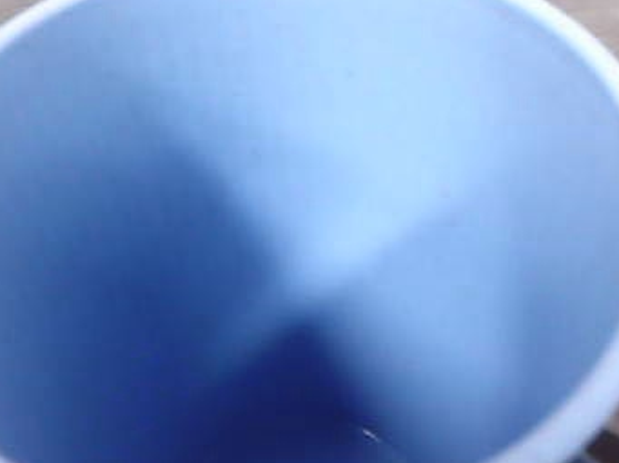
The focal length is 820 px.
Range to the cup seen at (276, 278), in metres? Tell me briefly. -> The z-distance from the camera to the cup seen at (276, 278) is 0.141m.
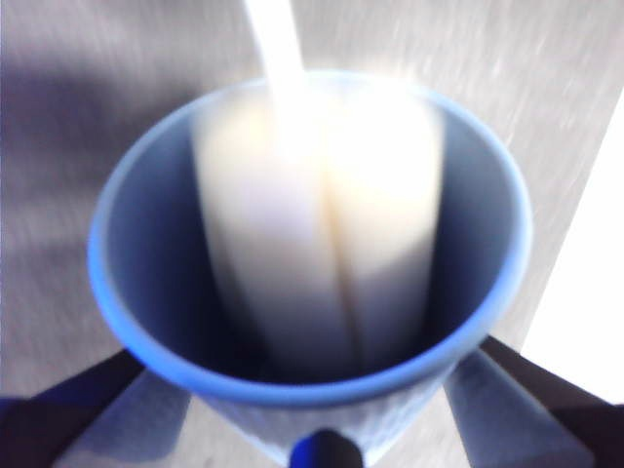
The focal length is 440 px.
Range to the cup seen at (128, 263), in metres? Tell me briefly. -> The z-distance from the camera to the cup seen at (128, 263) is 0.083m.
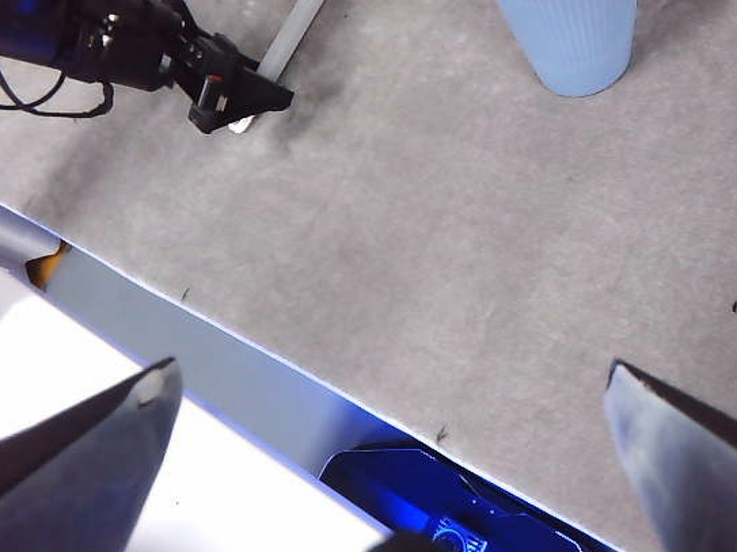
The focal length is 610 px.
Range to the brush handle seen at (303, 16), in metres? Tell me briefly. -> The z-distance from the camera to the brush handle seen at (303, 16) is 0.483m.
